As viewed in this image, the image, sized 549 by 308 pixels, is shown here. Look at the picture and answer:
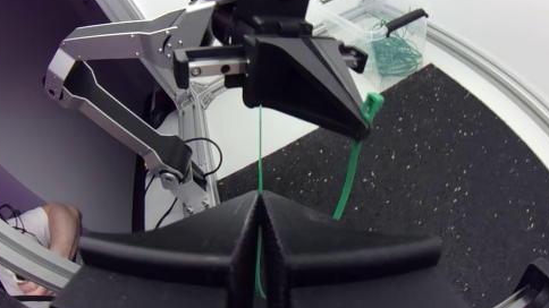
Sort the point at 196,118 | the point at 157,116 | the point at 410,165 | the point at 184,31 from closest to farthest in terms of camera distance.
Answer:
the point at 184,31 → the point at 410,165 → the point at 196,118 → the point at 157,116

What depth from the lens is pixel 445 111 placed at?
437 millimetres

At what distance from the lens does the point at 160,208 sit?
599 mm

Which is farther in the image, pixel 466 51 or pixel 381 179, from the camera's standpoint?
pixel 466 51

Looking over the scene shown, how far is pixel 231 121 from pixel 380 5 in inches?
20.85

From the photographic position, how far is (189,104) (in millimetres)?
765

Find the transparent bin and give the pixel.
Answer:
(378, 31)

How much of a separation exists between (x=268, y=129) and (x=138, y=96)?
2305 mm

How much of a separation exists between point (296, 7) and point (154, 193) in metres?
0.622

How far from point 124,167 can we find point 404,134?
6.643 feet

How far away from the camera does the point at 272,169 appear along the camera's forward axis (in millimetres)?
532

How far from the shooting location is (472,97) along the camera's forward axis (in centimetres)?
42.1

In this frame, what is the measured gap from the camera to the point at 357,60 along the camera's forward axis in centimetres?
21.3

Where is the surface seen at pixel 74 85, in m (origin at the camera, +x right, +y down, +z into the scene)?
(-0.330, -0.105, 0.320)

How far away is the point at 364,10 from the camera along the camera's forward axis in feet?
2.437

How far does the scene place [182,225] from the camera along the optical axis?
2.29 inches

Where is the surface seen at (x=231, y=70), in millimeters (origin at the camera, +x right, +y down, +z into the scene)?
(-28, -56, 165)

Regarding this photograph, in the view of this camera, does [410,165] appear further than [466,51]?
No
